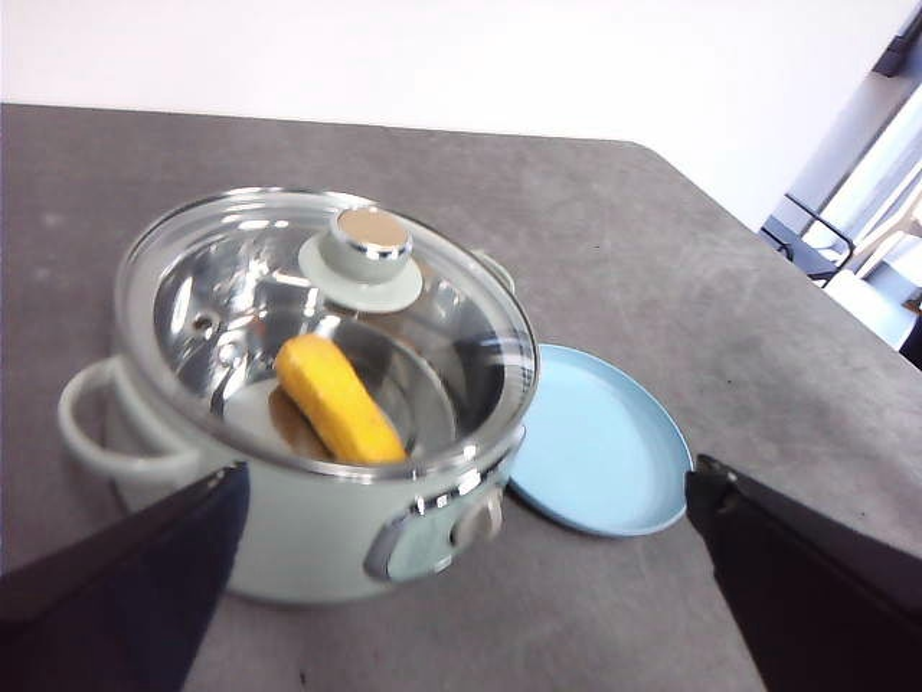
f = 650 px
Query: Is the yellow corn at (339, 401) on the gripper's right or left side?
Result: left
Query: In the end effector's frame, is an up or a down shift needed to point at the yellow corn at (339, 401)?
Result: down
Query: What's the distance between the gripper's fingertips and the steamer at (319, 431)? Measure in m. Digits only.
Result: 0.287
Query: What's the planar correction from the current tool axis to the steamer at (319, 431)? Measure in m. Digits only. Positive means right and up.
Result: [-0.094, -0.118]
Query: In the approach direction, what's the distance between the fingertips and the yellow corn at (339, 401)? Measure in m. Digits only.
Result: 0.244
